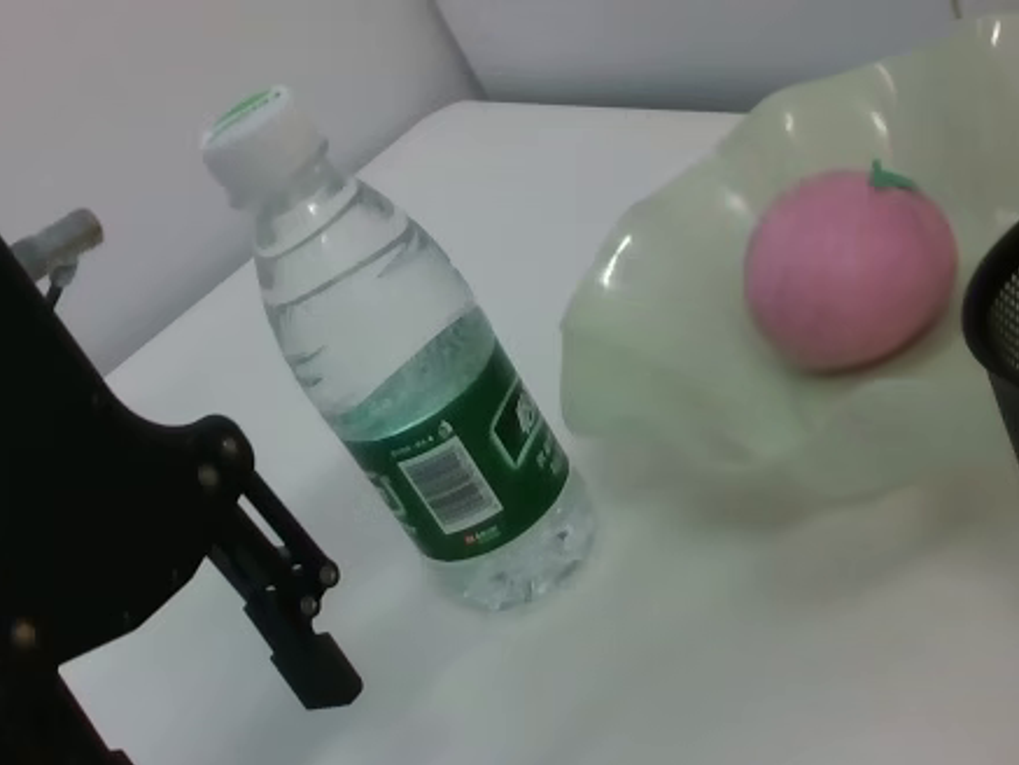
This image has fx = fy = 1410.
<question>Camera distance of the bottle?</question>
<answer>42.3 centimeters</answer>
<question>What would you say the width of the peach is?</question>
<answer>6.4 centimeters</answer>
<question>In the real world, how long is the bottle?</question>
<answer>18.0 centimeters</answer>
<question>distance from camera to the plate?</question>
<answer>48.1 centimeters</answer>
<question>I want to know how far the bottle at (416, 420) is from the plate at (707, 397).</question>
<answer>11.5 centimeters</answer>
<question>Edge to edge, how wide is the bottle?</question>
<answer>5.9 centimeters</answer>
